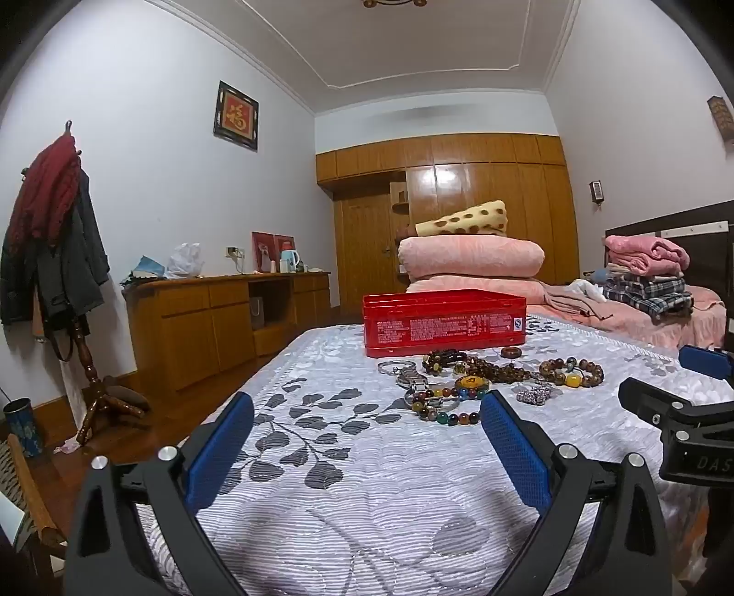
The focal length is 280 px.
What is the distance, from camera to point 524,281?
1089mm

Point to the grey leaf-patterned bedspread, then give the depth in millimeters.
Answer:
[358,482], 133 millimeters

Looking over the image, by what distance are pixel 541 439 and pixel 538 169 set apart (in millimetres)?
4071

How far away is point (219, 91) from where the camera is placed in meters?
1.815

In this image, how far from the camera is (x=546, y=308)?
0.988 metres

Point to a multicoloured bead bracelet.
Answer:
[443, 404]

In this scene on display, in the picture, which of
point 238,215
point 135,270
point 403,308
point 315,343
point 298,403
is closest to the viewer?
point 298,403

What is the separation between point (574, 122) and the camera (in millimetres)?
2151

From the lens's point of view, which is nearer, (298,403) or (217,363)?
(298,403)

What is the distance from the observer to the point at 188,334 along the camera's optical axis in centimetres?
138.8

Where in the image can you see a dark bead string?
(486, 367)

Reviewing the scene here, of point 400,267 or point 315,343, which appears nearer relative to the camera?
point 315,343

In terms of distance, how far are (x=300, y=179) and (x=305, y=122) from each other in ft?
3.411

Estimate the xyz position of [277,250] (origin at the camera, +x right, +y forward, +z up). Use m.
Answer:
(-0.999, 2.962, 0.688)

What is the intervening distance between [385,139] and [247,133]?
6.426 feet

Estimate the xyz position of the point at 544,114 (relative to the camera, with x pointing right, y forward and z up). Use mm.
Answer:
(2553, 2688, 2851)

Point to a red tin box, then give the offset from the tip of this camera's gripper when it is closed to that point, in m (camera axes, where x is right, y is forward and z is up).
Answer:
[444, 322], offset (0.104, 0.242, 0.021)

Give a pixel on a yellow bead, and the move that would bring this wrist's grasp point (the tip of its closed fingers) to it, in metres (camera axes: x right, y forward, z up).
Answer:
(573, 380), offset (0.198, 0.082, -0.031)

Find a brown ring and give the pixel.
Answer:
(510,352)

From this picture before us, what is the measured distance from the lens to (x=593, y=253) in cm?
247.2

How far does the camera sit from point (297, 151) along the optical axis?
128.49 inches

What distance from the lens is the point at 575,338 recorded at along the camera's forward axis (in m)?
0.363

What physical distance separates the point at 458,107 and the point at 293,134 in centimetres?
233.8
